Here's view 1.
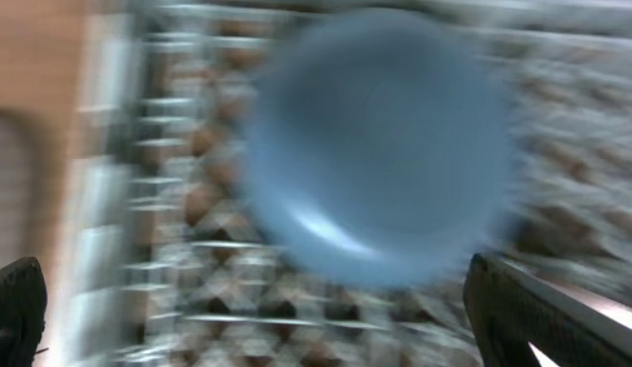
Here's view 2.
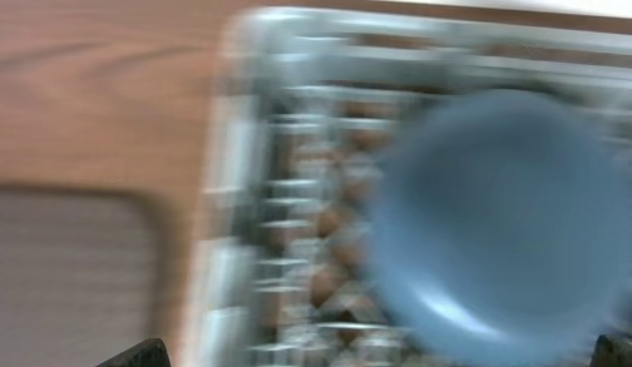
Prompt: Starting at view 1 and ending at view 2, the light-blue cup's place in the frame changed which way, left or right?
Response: right

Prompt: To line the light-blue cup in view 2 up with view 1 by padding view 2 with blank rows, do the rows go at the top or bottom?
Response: bottom

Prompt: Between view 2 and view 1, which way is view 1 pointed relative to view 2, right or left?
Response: right

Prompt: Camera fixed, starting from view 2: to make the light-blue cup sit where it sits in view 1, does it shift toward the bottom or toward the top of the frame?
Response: toward the top

